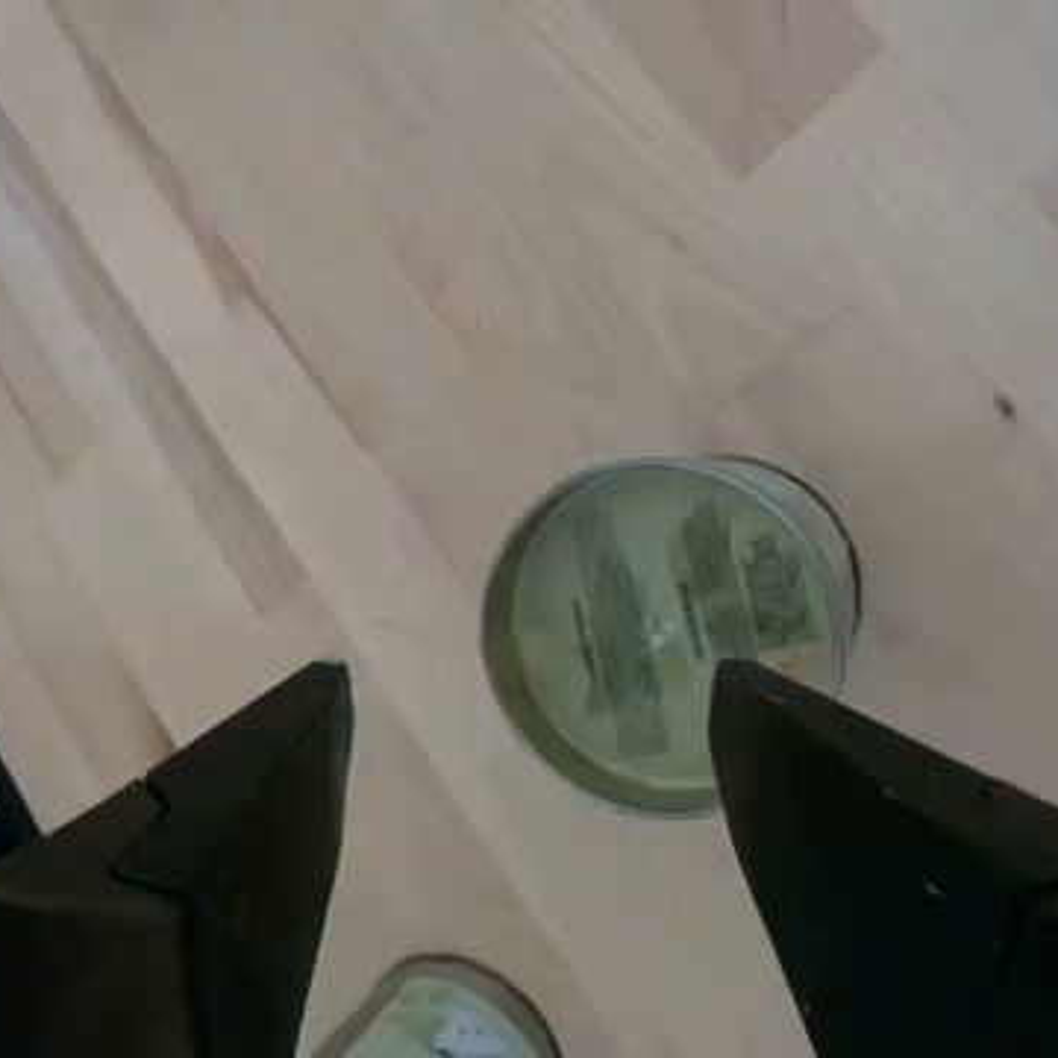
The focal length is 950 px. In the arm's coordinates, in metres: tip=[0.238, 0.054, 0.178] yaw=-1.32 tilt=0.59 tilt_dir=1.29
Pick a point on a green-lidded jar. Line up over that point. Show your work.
Green-lidded jar: at (671, 630)
Spot straight below the gripper: (740, 592)
Offset right in the picture ~ -0.015 m
Offset up in the picture ~ -0.009 m
Picture right, in the arm's axes = (cos(yaw), sin(yaw)) = (cos(-1.32), sin(-1.32)) = (0.248, -0.969)
Picture up, in the arm's axes = (-sin(yaw), cos(yaw)) = (0.969, 0.248)
Move = offset right * picture right + offset up * picture up = -0.015 * (0.248, -0.969) + (-0.009) * (0.969, 0.248) = (-0.012, 0.012) m
Goal = tip + move = (0.238, 0.054) + (-0.012, 0.012) = (0.226, 0.066) m
Distance to move = sqrt((-0.012)**2 + 0.012**2) = 0.017 m
Lined up already (within 0.02 m)? 0.017 < 0.02, so yes
